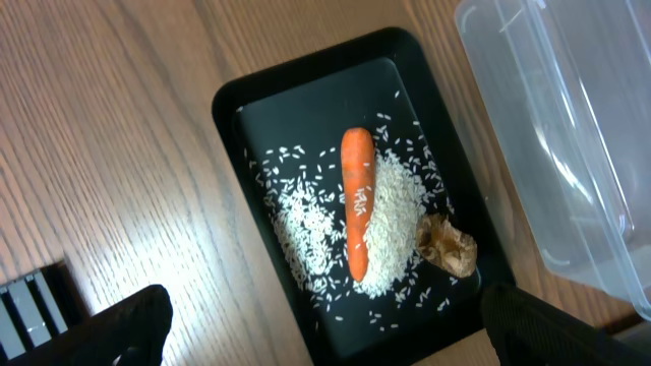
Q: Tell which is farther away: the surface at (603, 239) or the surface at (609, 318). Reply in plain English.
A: The surface at (609, 318) is farther.
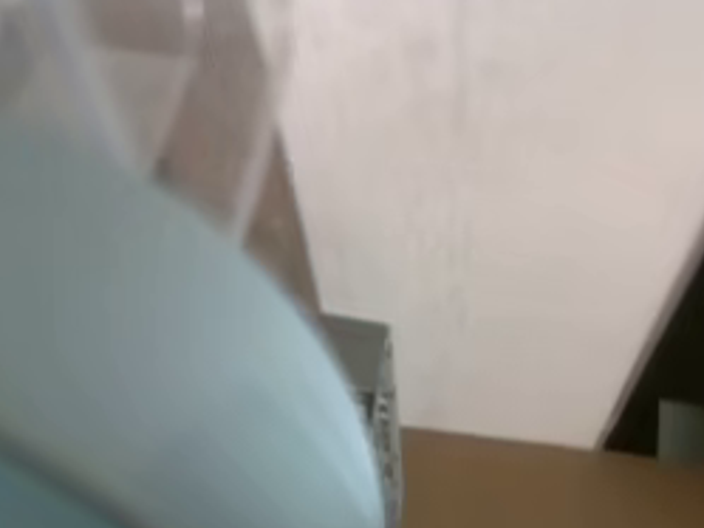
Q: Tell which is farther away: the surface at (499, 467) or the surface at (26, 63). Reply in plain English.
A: The surface at (499, 467) is farther.
